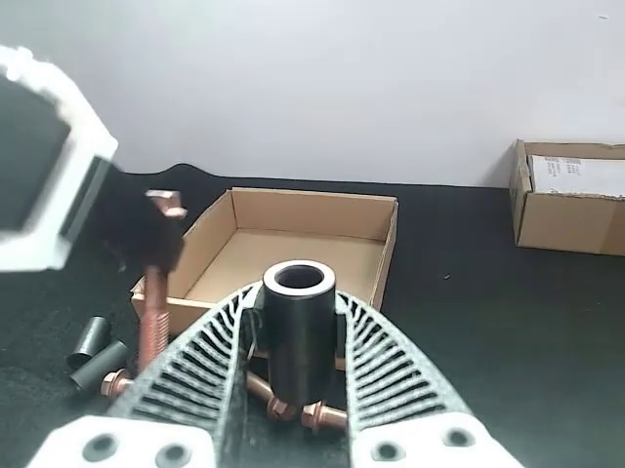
Does pixel (228, 439) fall at a range of less than 0.033m from the camera?
1) Yes
2) No
2
Does pixel (529, 382) fall at a range of less than 0.11m from the camera?
1) Yes
2) No
2
Does pixel (221, 205) fall at a range of less than 0.2m from the camera?
1) Yes
2) No
2
Does pixel (532, 89) fall at a range of less than 0.68m from the camera?
1) No
2) Yes
2
Does pixel (175, 169) fall at a range of less than 0.3m from the camera?
1) Yes
2) No
2
